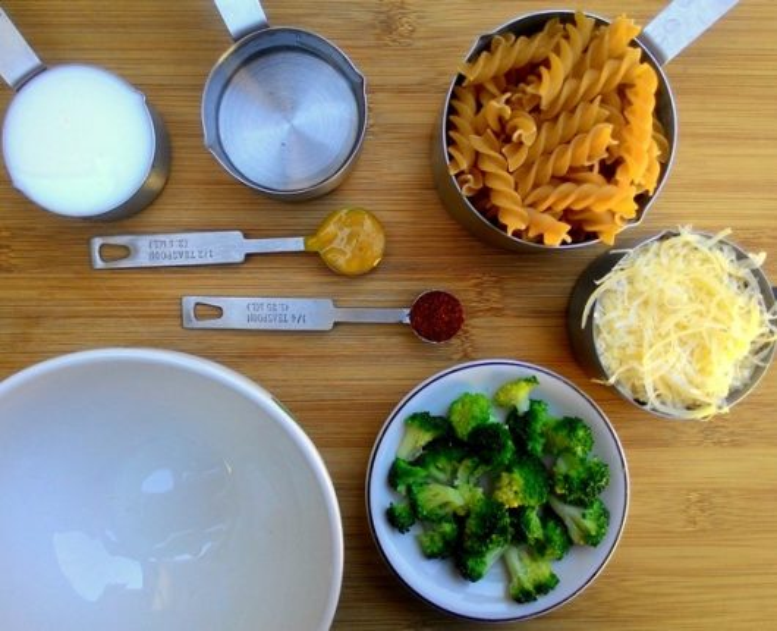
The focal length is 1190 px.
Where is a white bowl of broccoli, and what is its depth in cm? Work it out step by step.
Position in the image: (496, 492)
Edge pixels: (370, 462), (625, 518)
Span in the image = √((625 − 370)² + (518 − 462)²) = 261 px
Physical span ≈ 9.9 cm
Distance = focal length × physical span / span in the image = 1190 × 9.9 / 261 = 45.1 cm
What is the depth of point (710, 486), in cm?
47.7
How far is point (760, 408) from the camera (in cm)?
47.8
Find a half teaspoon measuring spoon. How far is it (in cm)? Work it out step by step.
Position in the image: (225, 247)
Edge pixels: (93, 253), (383, 241)
Span in the image = √((383 − 93)² + (253 − 241)²) = 290 px
Physical span ≈ 11.3 cm
Distance = focal length × physical span / span in the image = 1190 × 11.3 / 290 = 46.4 cm
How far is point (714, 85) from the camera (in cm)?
47.8
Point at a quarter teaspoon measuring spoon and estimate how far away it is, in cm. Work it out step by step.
Position in the image: (321, 313)
Edge pixels: (183, 313), (462, 316)
Span in the image = √((462 − 183)² + (316 − 313)²) = 279 px
Physical span ≈ 10.9 cm
Distance = focal length × physical span / span in the image = 1190 × 10.9 / 279 = 46.5 cm
